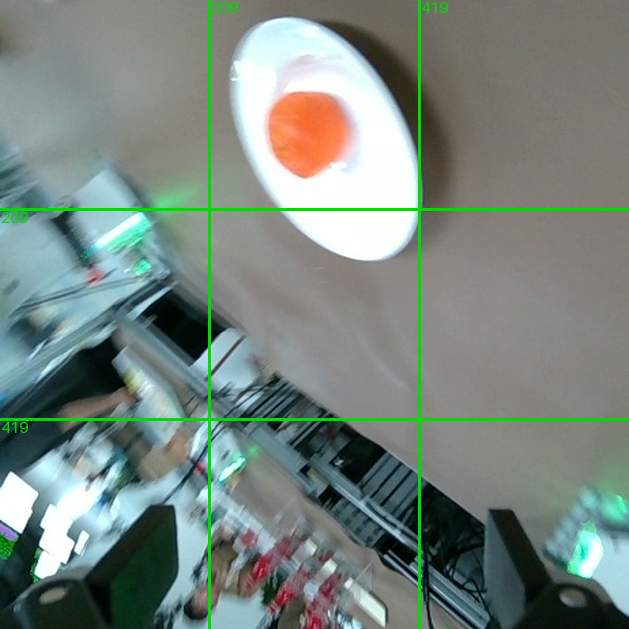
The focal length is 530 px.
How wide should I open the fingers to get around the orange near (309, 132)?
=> About 7.2 cm
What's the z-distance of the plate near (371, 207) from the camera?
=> About 49.4 cm
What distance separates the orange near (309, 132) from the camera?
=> About 44.3 cm
